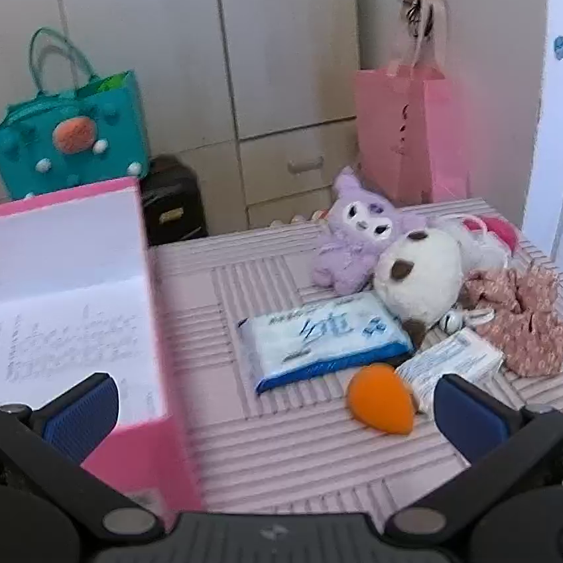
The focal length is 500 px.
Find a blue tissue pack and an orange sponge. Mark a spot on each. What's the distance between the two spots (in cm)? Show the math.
Blue tissue pack: at (321, 341), depth ≈ 37.7 cm
Orange sponge: at (381, 400), depth ≈ 32.3 cm
Difference across the image ≈ 4.9 cm
Depth difference = 37.7 - 32.3 = 5.4 cm
Straight-line distance = sqrt(difference across the image^2 + depth difference^2) = sqrt(4.9^2 + 5.4^2) = 7.3 cm
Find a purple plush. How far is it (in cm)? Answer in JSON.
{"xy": [351, 235], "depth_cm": 44.1}
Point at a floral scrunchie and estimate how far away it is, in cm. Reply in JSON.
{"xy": [527, 321], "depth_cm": 36.2}
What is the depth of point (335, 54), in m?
1.156
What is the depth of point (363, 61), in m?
1.197
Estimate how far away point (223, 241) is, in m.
0.540
